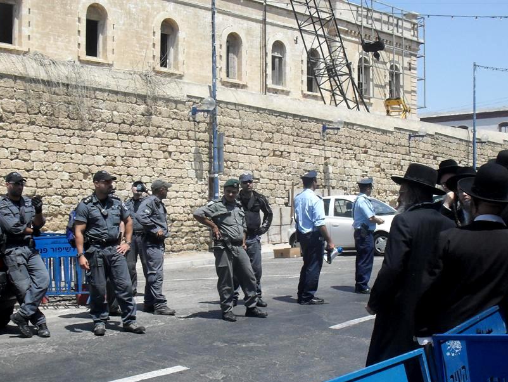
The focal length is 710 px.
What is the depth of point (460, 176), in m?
5.080
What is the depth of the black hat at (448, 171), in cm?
730.0
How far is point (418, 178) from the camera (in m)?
4.728
